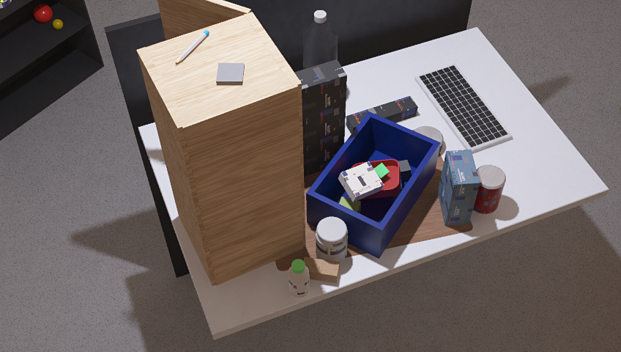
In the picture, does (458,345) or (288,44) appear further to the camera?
(458,345)

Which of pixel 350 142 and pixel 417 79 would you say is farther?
pixel 417 79

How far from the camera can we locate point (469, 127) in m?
2.030

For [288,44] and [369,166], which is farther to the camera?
[288,44]

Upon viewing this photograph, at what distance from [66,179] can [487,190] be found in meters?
1.904

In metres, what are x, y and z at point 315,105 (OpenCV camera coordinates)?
(0.013, -0.161, 1.767)

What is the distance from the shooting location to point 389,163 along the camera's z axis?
1904 millimetres

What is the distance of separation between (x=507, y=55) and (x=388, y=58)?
4.823ft

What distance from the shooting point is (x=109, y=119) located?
129.46 inches

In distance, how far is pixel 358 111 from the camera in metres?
2.092

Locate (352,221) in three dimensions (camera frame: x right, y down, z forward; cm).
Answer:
(9.6, 10.3, 174.9)

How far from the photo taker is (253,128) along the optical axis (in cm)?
142.0

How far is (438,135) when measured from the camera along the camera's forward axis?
6.531ft

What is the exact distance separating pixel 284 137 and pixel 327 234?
33.0 centimetres

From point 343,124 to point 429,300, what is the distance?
1101 mm

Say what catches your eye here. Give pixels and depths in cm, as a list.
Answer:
- tile [230,73]: 140.1 cm
- pencil [192,46]: 144.6 cm

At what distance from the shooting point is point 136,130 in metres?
2.163

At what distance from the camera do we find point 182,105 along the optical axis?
1.365 metres
